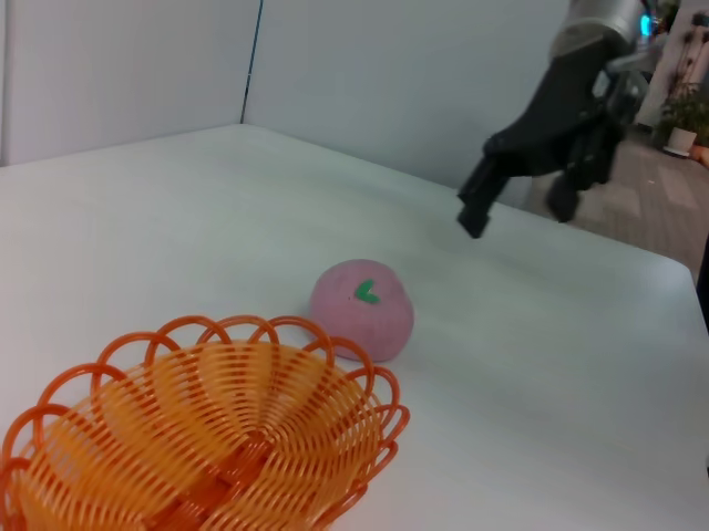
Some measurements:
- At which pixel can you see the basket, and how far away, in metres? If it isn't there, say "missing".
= 199,443, 0.284 metres
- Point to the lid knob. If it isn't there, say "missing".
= missing
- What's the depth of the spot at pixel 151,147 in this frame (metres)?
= 0.702
